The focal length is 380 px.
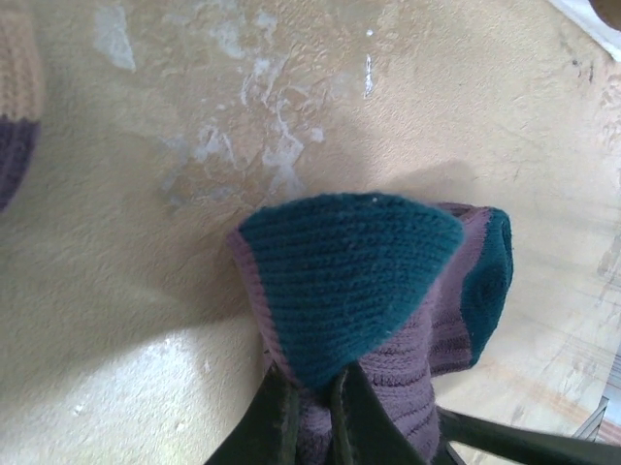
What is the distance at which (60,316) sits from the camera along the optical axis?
0.080 metres

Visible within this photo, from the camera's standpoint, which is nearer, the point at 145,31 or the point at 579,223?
the point at 145,31

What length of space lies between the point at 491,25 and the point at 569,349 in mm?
330

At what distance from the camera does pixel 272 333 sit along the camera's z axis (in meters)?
0.087

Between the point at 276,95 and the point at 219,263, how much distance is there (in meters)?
0.046

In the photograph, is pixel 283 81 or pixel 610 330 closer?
pixel 283 81

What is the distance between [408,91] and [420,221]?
0.191ft

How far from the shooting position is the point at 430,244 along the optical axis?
9.4cm

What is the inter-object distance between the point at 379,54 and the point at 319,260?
72 mm

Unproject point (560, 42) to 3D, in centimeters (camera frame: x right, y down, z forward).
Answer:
(12.5, -9.3, 18.5)

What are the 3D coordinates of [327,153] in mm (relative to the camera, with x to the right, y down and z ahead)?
(6, -23, 114)

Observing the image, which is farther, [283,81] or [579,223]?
[579,223]

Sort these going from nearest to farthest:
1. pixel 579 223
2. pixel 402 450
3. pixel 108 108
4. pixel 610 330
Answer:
pixel 402 450
pixel 108 108
pixel 579 223
pixel 610 330

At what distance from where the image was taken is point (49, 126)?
0.071 m

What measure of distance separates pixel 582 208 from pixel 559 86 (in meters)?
0.116

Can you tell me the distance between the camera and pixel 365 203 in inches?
3.42

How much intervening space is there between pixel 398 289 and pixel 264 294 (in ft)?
0.103

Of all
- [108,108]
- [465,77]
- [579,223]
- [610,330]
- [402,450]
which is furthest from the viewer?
[610,330]

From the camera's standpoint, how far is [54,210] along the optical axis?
0.075m

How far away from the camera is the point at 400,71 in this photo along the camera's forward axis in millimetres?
123

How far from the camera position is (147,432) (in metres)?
0.101

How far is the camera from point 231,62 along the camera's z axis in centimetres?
8.9

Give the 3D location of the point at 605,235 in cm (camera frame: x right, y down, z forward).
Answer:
(26.2, 0.5, 32.7)
